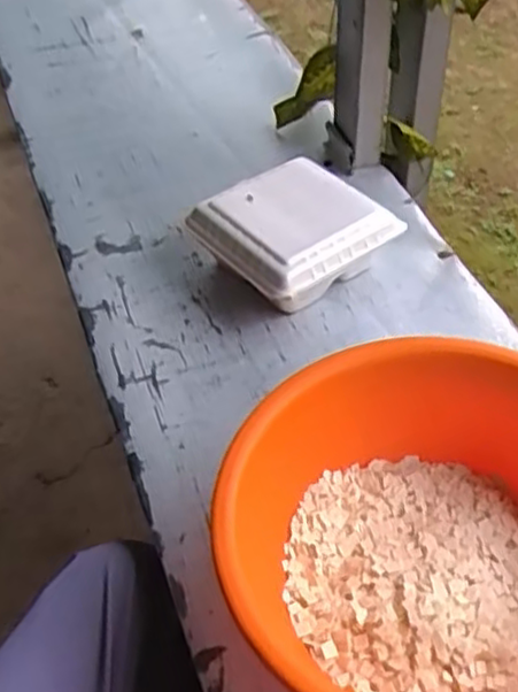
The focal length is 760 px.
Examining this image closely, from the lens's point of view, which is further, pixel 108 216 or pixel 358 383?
pixel 108 216

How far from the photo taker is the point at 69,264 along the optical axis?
36.11 inches

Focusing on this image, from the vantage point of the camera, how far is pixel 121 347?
807 millimetres

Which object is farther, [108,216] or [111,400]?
[108,216]

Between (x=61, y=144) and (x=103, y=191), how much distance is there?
11.2 centimetres

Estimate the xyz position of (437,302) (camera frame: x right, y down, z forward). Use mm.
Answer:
(193, -46, 816)

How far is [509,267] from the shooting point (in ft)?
7.057

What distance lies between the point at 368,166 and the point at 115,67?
18.24 inches

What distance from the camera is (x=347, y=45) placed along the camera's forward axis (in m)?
0.905

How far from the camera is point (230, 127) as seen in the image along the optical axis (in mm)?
1071

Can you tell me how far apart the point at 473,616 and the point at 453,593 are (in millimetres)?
22

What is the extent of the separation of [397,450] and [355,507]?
2.57 inches

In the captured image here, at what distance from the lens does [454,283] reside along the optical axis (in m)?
0.826

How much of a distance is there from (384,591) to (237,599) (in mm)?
124

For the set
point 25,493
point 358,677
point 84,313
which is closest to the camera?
point 358,677

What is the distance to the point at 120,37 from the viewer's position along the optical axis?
4.137 ft

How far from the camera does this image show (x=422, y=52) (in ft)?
2.924

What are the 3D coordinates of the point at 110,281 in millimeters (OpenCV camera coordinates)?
(-165, -70, 894)

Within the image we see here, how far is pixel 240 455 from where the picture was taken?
53.9cm

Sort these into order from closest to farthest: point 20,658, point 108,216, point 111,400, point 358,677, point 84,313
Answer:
point 358,677 < point 20,658 < point 111,400 < point 84,313 < point 108,216

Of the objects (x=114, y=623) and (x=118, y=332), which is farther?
(x=118, y=332)

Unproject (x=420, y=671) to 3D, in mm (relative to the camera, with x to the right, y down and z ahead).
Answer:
(113, 227, 505)

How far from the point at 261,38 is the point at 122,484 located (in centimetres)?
88.1
